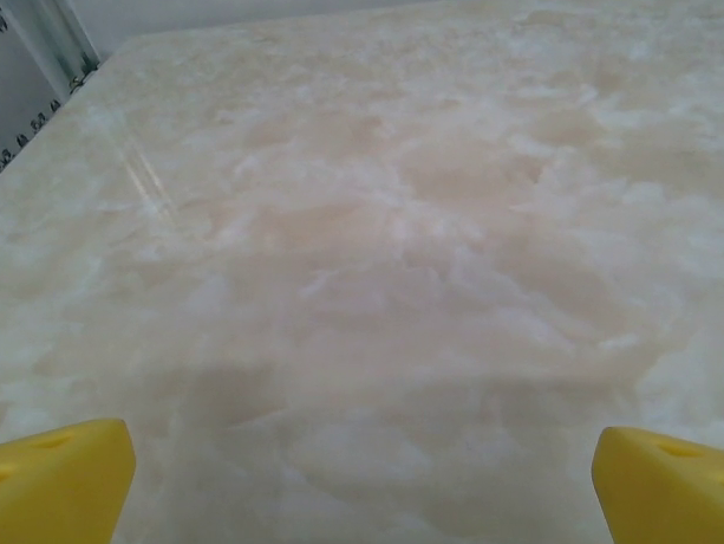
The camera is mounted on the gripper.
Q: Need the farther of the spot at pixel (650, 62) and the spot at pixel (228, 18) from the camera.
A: the spot at pixel (228, 18)
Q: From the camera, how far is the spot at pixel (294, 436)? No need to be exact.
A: 156 mm
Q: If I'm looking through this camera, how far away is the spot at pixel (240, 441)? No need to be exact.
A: 158 mm
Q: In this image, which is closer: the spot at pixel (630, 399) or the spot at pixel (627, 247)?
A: the spot at pixel (630, 399)
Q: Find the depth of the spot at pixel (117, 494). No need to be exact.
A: 90 mm
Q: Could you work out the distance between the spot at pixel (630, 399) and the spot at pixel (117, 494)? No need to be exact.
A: 148 mm
